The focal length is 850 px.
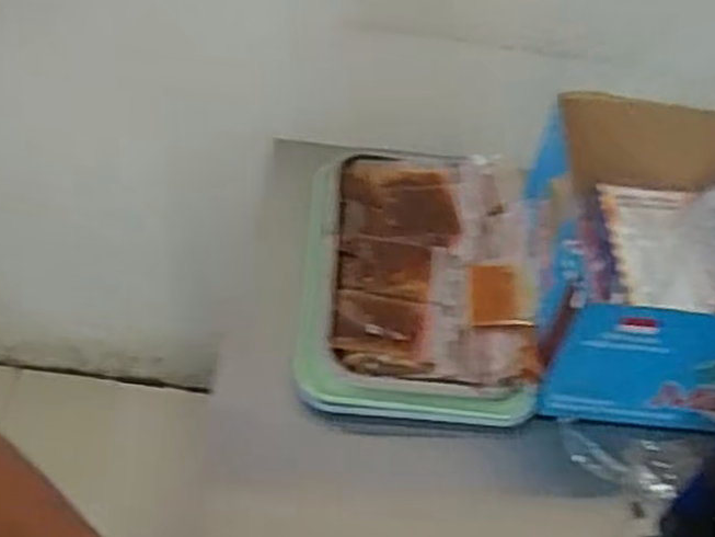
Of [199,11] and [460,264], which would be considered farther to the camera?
[199,11]

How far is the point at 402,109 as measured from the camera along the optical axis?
3.513 ft

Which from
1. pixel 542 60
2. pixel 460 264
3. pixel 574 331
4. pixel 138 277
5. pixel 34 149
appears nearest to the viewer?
pixel 574 331

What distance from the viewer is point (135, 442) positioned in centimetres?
161.6

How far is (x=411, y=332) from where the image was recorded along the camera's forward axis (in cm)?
79.6

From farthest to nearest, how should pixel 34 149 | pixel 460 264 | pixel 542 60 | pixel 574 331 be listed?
pixel 34 149 → pixel 542 60 → pixel 460 264 → pixel 574 331

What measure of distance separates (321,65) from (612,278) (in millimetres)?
452

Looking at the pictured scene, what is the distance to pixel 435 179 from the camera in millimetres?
908

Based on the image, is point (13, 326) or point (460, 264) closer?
point (460, 264)

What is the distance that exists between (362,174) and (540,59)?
271 mm

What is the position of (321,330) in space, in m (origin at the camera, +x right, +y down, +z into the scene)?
(-0.033, 0.057, 0.778)

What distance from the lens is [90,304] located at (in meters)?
1.37

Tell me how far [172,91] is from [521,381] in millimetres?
613

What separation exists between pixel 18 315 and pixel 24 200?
24.1 cm

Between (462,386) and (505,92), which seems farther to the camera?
(505,92)

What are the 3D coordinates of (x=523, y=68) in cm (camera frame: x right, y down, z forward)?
(19.7, -23.7, 100.6)

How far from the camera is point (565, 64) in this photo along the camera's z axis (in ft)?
3.27

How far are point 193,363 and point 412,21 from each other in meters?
0.73

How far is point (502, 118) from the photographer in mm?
1054

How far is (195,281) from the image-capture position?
1334 millimetres

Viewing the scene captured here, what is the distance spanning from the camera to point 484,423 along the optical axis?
30.47 inches

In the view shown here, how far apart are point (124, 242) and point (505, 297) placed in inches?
26.37

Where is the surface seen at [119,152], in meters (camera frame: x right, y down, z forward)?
(-0.327, -0.159, 1.174)
